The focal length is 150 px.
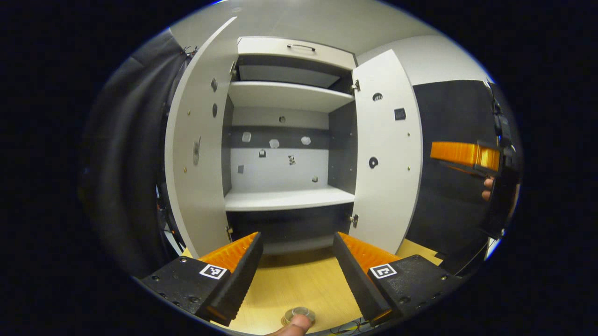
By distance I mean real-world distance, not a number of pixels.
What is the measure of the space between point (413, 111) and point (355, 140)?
0.276 m

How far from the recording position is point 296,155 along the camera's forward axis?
0.726 metres

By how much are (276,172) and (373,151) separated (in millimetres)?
446

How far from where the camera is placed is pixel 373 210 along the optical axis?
1.387 ft

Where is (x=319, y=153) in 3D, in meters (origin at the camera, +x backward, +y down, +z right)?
(-0.763, -0.101, 0.112)

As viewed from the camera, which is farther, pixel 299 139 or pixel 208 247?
pixel 299 139

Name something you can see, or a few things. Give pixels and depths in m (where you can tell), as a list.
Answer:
- open cabinet [287,198]: 0.550 m
- bottle [299,311]
- table [289,285]

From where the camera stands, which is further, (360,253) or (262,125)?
(262,125)

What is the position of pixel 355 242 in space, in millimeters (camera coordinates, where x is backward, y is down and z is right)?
(-116, 76, 53)

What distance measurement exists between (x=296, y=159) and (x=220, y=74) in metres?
0.547

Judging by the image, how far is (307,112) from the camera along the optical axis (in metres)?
0.724

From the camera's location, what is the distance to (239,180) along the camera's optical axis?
64.6 centimetres

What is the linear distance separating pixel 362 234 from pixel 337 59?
76.6 cm

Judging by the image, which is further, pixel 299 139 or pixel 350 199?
pixel 299 139

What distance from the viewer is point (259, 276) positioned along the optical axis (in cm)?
41.7

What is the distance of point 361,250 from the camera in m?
0.100

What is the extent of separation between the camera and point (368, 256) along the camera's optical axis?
0.294ft

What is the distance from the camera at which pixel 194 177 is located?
0.209m
